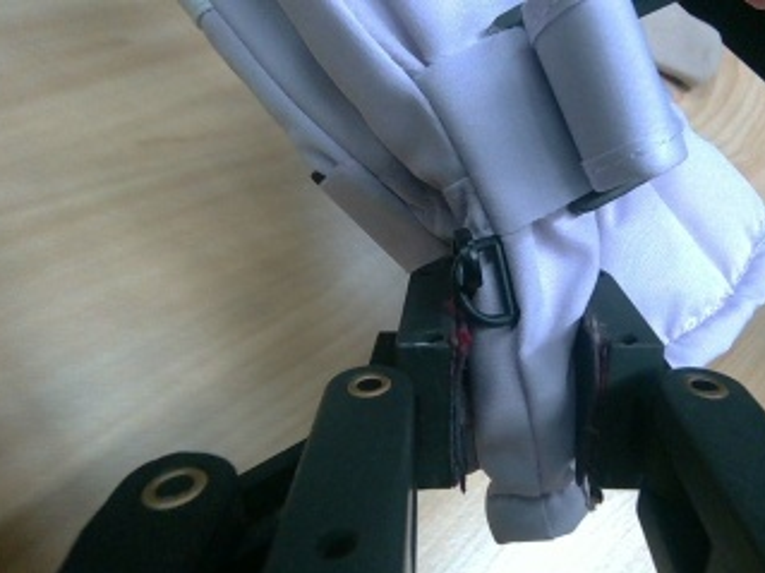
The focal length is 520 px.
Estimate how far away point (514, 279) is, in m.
0.09
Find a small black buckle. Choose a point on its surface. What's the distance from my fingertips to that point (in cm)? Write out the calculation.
Where the fingertips would meet: pixel (502, 322), depth ≈ 11.4 cm
Small black buckle: pixel (471, 248), depth ≈ 8.4 cm
Forward = object depth - fingertip depth = 8.4 - 11.4 = -3.0 cm
Right of the fingertips ≈ -0.8 cm
Down from the fingertips ≈ -1.4 cm
Straight-line distance = √(forward² + right² + down²) = √((-3.0)² + (-0.8)² + (-1.4)²) = 3.4 cm
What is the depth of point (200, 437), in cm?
17.2
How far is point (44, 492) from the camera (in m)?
0.15
